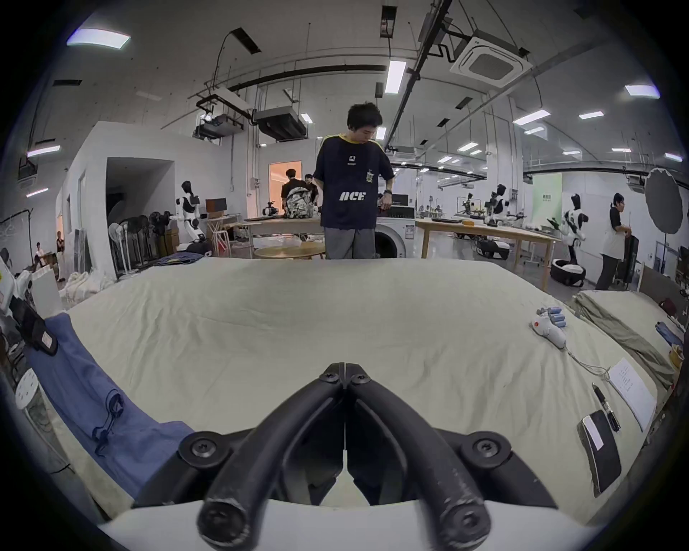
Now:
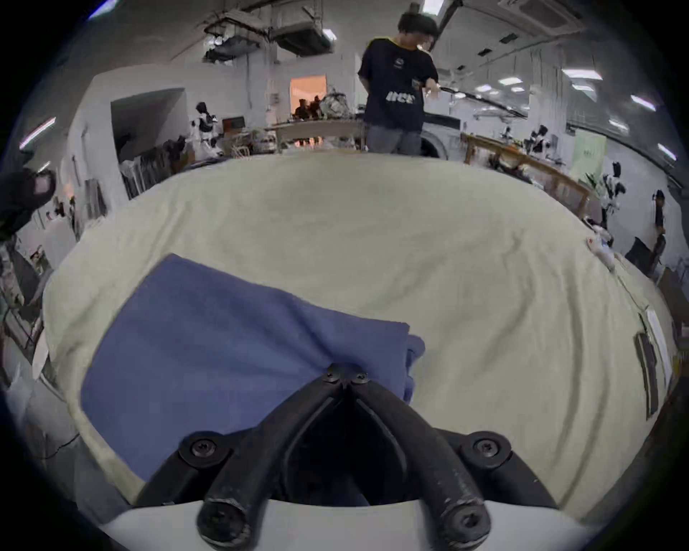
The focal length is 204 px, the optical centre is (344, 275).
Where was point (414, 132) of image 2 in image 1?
[367, 229]
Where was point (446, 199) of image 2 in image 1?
[365, 330]
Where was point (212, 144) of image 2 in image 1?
[194, 225]
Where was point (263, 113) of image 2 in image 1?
[243, 197]
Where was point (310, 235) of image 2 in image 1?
[236, 386]
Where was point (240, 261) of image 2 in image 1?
[190, 402]
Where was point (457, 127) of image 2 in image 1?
[411, 216]
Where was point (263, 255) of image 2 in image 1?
[204, 399]
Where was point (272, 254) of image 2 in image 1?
[209, 400]
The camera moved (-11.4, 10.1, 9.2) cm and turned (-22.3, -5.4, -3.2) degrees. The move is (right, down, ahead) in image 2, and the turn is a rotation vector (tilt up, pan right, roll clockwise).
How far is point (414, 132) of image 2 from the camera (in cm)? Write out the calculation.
Match in image 1: (367, 229)
Lens distortion: too large to triangulate
Depth by eye ≈ 96.9 cm
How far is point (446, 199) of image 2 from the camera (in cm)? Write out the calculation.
Match in image 1: (365, 330)
Lens distortion: too large to triangulate
Depth by eye ≈ 35.0 cm
